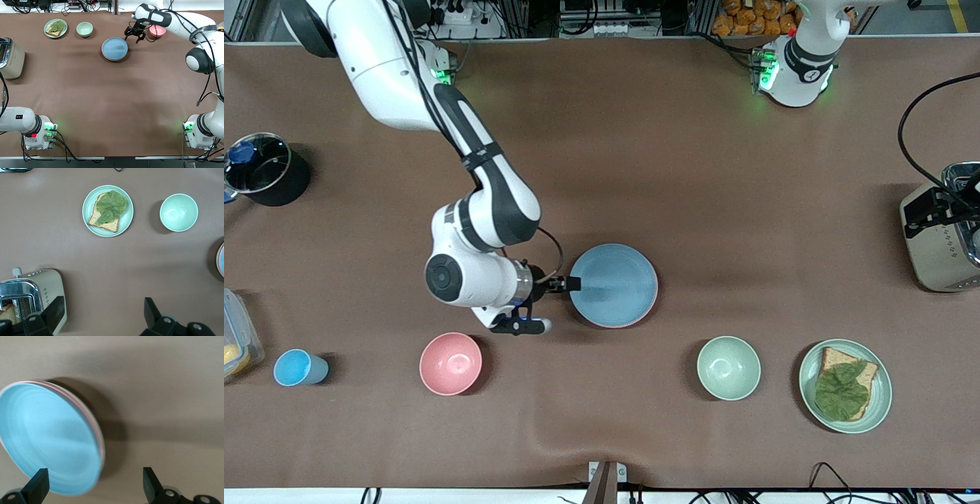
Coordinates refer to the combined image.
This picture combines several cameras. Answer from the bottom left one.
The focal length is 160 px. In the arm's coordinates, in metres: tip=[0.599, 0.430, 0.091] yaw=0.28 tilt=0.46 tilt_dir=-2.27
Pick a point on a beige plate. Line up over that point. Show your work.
Beige plate: at (103, 452)
Going straight down, the gripper lands at: (123, 429)
Offset right in the picture ≈ -0.019 m
Offset up in the picture ≈ -0.024 m
Picture right, in the arm's axes = (cos(yaw), sin(yaw)) = (cos(0.28), sin(0.28)) = (0.961, 0.276)
Picture up, in the arm's axes = (-sin(yaw), cos(yaw)) = (-0.276, 0.961)
Move = offset right * picture right + offset up * picture up = -0.019 * (0.961, 0.276) + (-0.024) * (-0.276, 0.961) = (-0.012, -0.028) m
Goal = tip + move = (0.599, 0.430) + (-0.012, -0.028) = (0.587, 0.402) m
Distance to move = sqrt((-0.012)^2 + (-0.028)^2) = 0.030 m
Lined up already (within 0.02 m)? 0.030 >= 0.02, so no
